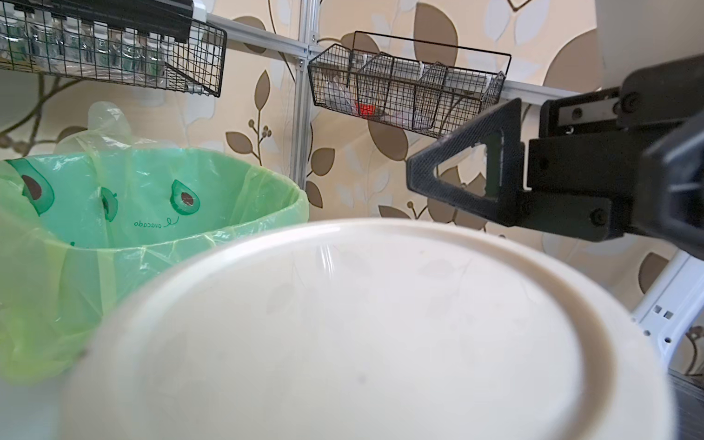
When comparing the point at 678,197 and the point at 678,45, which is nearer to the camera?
the point at 678,197

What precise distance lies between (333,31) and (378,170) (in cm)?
33.6

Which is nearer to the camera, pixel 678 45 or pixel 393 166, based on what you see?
pixel 678 45

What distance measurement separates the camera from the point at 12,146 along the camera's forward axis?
0.455 m

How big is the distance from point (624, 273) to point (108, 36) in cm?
88.0

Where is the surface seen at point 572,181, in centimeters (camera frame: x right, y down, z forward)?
(12.1, -1.9, 16.5)

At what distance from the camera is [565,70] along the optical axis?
568 millimetres

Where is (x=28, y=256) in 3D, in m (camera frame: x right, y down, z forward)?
(-0.195, 0.021, 0.199)

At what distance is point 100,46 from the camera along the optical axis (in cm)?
38.3

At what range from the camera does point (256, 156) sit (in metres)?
0.816

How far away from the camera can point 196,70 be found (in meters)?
0.470

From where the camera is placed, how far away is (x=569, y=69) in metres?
0.564

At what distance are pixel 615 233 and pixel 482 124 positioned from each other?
8.5cm

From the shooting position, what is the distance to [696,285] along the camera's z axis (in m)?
0.329

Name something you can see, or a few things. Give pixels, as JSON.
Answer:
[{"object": "lid", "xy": [359, 371]}]

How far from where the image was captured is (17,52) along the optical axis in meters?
0.335

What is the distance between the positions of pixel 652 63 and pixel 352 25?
74.1 centimetres
